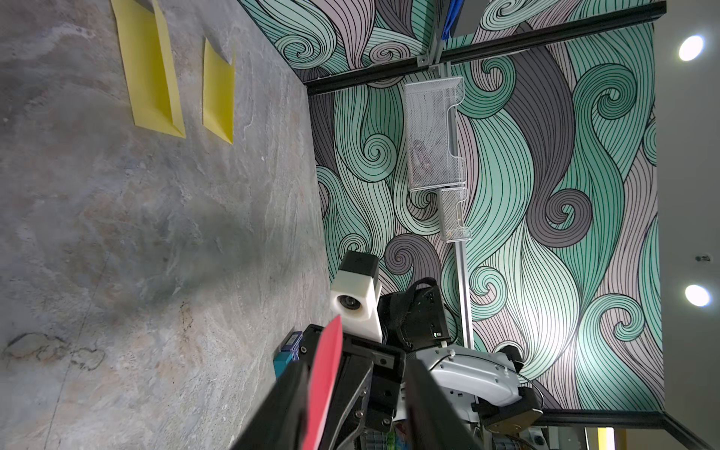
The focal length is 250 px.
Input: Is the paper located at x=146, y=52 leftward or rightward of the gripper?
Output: Left.
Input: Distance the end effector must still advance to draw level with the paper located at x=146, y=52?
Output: Roughly 9.8 in.
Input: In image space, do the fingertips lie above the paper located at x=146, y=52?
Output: No.
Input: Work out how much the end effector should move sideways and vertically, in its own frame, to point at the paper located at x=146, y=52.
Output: Left by 8.5 in, then up by 4.9 in.
